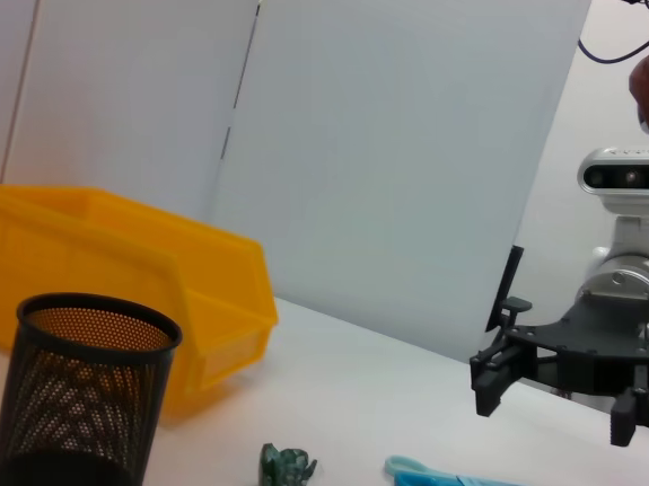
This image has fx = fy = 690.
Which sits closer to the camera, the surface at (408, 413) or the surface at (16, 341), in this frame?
surface at (16, 341)

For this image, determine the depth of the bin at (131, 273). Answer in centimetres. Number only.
48.4

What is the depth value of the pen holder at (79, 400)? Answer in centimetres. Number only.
32.4

